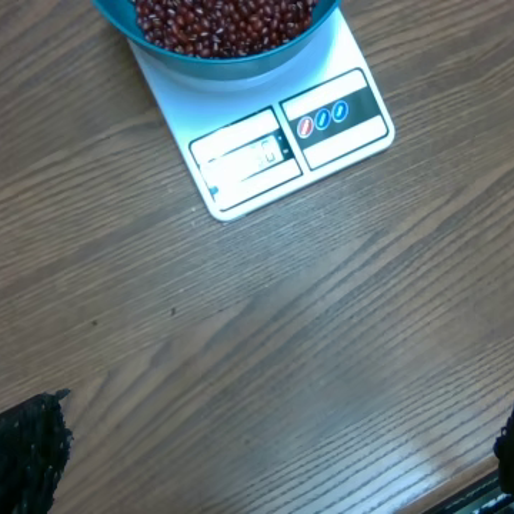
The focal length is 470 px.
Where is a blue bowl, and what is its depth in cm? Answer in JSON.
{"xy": [224, 66], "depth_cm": 26.0}
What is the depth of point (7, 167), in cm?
34.4
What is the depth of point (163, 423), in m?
0.34
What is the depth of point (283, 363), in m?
0.35
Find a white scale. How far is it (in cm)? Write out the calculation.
Location: (271, 129)
Endpoints: (174, 136), (359, 49)
Apparent size = √((359 - 174)² + (136 - 49)²) = 204 px
Physical size ≈ 15.1 cm
Depth = focal length × physical size / apparent size = 470 × 15.1 / 204 = 34.8 cm
